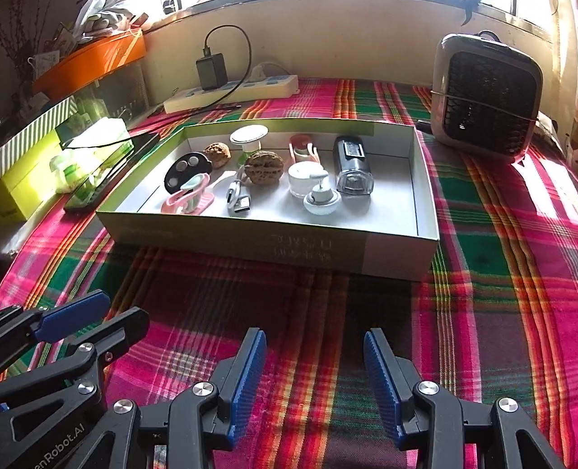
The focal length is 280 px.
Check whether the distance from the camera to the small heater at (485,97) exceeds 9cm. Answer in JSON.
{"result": true}
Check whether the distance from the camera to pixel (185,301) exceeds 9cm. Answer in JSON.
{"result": true}
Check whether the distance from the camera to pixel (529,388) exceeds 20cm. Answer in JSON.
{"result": false}
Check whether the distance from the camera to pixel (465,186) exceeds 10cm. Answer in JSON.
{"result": true}
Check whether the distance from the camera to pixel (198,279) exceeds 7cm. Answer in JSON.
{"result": true}
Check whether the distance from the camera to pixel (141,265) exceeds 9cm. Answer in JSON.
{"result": true}
